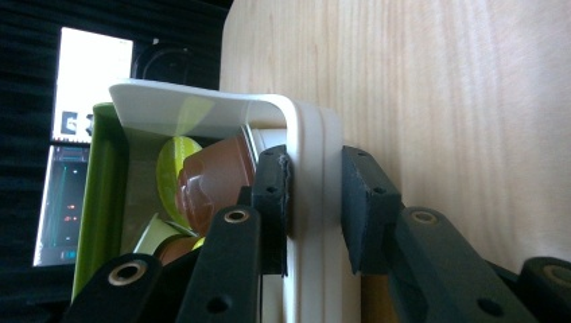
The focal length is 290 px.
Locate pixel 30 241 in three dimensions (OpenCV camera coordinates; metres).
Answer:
(-1.354, 0.423, 1.538)

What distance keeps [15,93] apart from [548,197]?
212.8 centimetres

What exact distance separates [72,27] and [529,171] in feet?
7.016

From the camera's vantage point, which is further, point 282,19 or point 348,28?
point 282,19

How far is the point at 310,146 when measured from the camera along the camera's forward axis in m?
0.091

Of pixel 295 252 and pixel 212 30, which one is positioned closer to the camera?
pixel 295 252

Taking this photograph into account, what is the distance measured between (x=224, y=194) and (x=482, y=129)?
9.5cm

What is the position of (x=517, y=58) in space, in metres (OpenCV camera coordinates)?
(0.075, -0.033, 0.093)

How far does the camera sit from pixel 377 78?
15.3 cm

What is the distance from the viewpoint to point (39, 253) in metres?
1.544

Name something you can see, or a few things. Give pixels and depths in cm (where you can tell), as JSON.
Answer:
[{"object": "white container", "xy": [306, 135], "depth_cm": 9.1}, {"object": "brown coffee capsule", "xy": [214, 185], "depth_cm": 11.1}, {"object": "yellow-green capsule", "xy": [173, 162]}]

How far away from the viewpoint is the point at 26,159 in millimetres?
1544

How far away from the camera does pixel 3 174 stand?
1.513 meters

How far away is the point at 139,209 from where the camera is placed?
0.165m

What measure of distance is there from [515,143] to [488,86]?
0.022 metres

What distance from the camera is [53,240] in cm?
156.8

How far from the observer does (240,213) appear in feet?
0.229
